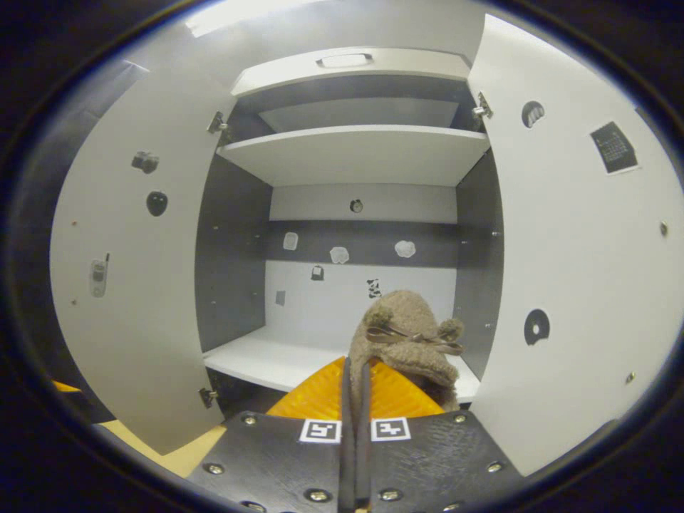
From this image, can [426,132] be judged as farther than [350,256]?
No

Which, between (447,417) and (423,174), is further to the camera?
(423,174)

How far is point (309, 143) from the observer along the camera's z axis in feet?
1.155

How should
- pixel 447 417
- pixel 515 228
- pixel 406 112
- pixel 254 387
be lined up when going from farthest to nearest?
pixel 254 387 > pixel 406 112 > pixel 515 228 > pixel 447 417

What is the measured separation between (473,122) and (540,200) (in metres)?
0.246

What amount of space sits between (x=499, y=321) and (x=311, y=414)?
25.8cm

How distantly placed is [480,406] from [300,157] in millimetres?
569

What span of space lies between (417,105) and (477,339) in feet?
1.795

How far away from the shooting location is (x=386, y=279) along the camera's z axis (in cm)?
53.8

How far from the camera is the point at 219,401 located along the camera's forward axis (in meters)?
0.317

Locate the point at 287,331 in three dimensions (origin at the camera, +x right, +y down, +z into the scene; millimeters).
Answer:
(-152, 233, 582)

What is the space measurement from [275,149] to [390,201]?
0.303 m

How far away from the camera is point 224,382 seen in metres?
0.354

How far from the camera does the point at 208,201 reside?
0.354 m

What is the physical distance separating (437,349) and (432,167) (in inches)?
16.17

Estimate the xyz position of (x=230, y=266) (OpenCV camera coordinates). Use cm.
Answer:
(-23.8, 2.4, 44.4)

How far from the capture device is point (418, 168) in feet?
1.401

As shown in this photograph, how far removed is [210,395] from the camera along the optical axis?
0.975 feet

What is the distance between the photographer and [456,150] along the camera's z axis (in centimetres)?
31.9

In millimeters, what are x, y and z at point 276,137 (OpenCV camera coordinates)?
(-115, -232, 332)

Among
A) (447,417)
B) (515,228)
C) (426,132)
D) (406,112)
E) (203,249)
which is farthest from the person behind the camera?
(406,112)

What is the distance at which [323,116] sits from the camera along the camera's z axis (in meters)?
0.456

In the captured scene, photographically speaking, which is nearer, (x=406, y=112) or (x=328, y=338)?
(x=406, y=112)
